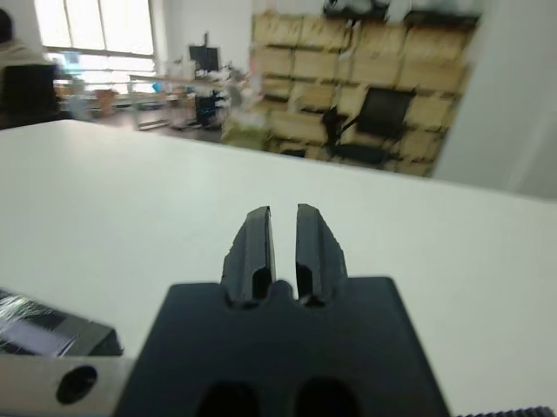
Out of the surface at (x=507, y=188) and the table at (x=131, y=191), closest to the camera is the table at (x=131, y=191).
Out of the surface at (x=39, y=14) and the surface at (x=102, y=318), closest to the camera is the surface at (x=102, y=318).
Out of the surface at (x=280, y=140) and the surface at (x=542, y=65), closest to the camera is the surface at (x=542, y=65).
